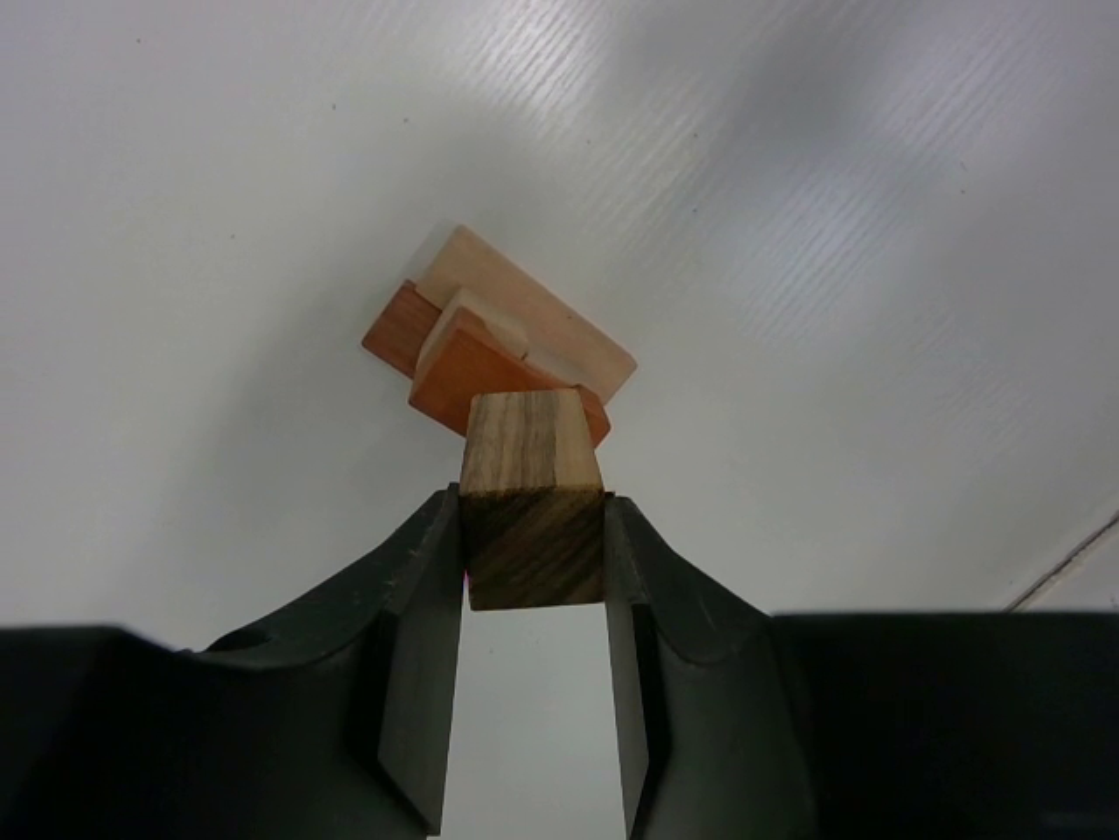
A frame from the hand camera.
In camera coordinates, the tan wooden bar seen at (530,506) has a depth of 13.8 centimetres.
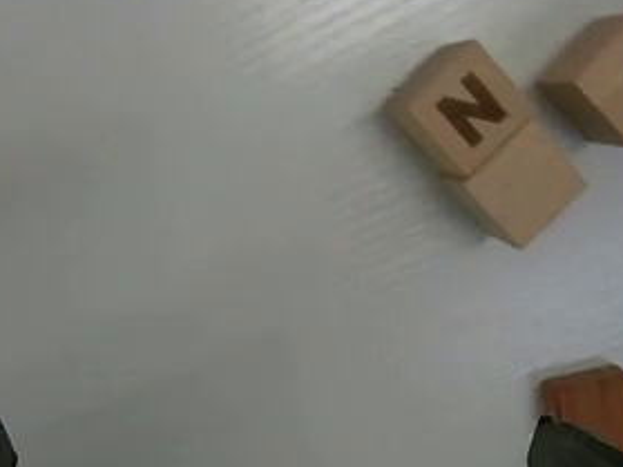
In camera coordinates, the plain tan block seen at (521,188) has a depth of 27.2 centimetres.
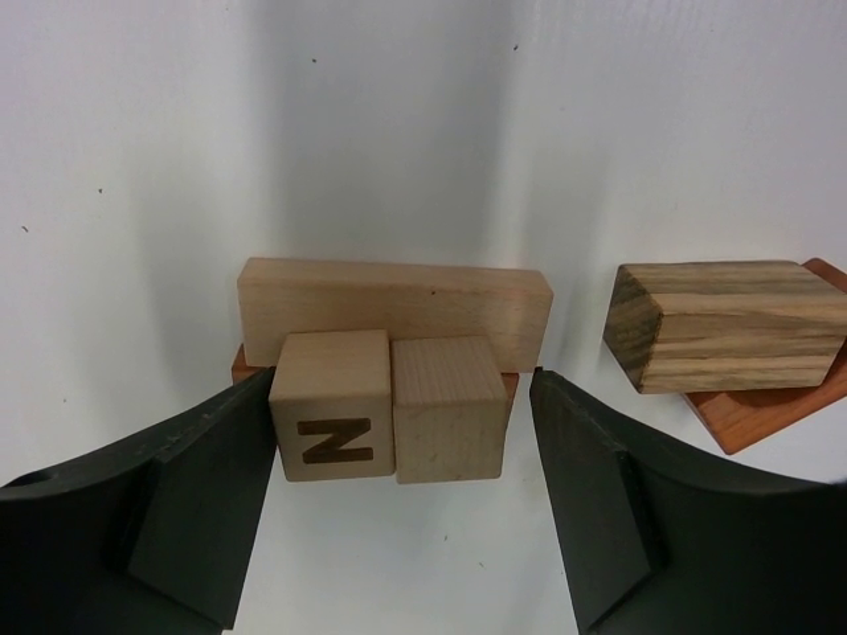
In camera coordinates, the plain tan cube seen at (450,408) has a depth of 12.9 centimetres.
